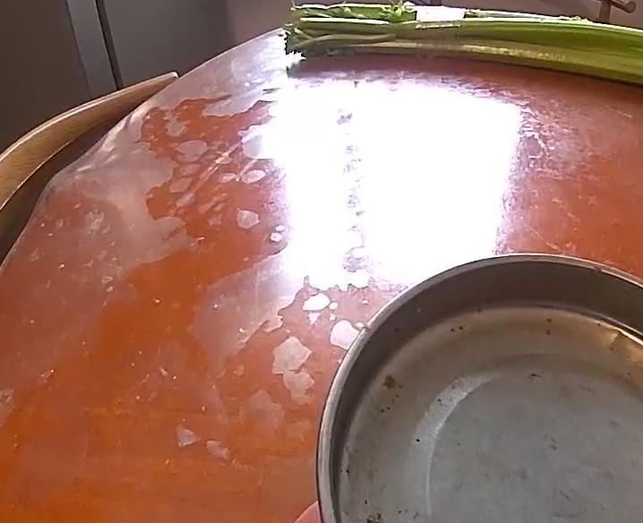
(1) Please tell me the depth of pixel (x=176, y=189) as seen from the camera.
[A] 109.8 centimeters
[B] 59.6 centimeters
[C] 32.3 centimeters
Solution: [C] 32.3 centimeters
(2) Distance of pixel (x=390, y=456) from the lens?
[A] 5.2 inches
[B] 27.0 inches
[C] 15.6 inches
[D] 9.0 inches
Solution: [A] 5.2 inches
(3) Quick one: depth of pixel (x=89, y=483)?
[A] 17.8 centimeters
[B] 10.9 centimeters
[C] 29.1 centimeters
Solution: [A] 17.8 centimeters
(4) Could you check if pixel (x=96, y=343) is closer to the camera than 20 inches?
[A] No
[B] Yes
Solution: [B] Yes
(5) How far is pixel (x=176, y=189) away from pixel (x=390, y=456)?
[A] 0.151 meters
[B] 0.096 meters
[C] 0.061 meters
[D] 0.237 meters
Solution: [D] 0.237 meters
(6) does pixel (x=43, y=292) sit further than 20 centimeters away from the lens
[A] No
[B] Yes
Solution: [B] Yes
